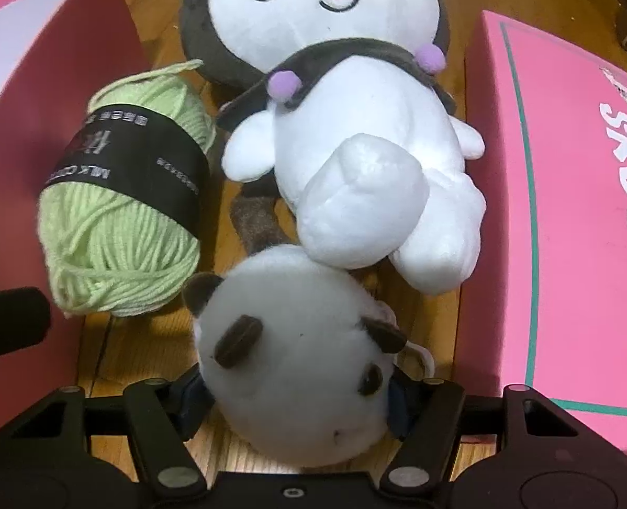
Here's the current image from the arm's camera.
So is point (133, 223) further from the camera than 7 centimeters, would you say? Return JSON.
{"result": true}
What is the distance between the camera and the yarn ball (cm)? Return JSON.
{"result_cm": 13.5}
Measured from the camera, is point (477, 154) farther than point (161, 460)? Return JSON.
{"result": true}
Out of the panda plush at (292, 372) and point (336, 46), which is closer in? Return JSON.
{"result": "panda plush at (292, 372)"}
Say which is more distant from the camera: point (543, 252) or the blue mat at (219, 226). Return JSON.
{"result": null}
